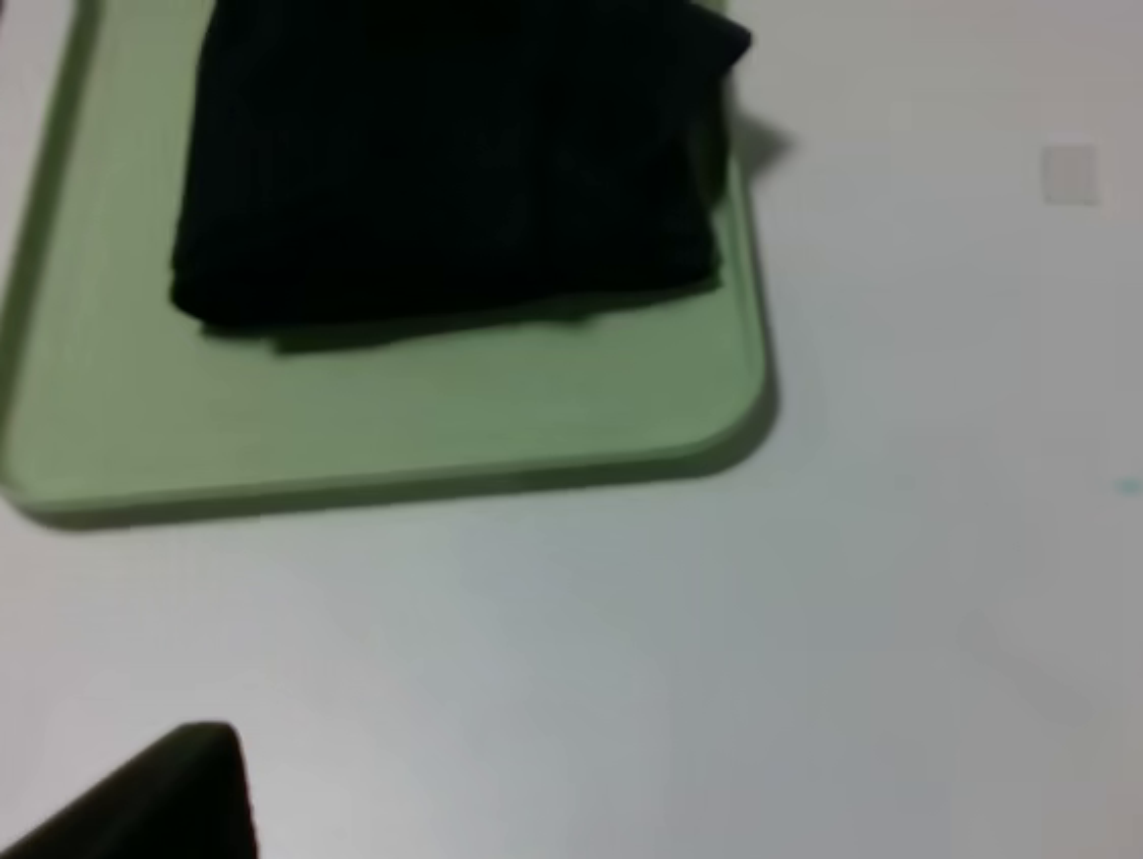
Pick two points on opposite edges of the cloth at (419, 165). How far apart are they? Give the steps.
True size ≈ 16.9 cm
Edges: (190, 165), (692, 165)
Apparent size = 692 - 190 = 502 px
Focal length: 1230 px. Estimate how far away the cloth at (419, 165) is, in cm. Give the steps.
Depth = focal length × true size / apparent size = 1230 × 16.9 / 502 = 41.4 cm
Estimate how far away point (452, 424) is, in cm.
41.0
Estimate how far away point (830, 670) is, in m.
0.367
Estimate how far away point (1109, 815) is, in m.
0.343
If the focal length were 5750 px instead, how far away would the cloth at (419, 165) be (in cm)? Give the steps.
Depth = focal length × true size / apparent size = 5750 × 16.9 / 502 = 193.6 cm
